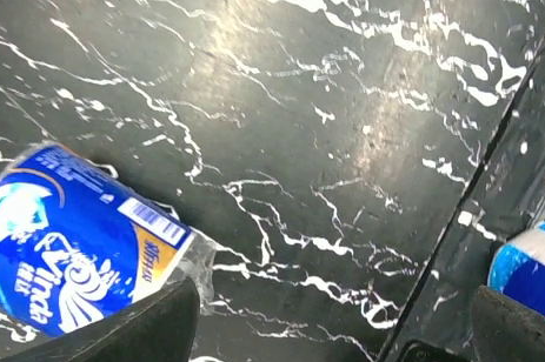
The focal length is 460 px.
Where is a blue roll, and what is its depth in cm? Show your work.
Pixel: (70, 241)
Edges: (22, 321), (112, 179)
Size in pixels = sqrt((112 - 22)^2 + (321 - 179)^2) = 168 px
Real size ≈ 9.7 cm
Depth = focal length * real size / size in pixels = 460 * 9.7 / 168 = 26.6 cm
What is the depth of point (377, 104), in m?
0.354
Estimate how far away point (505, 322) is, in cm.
11.8
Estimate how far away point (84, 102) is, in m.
0.325
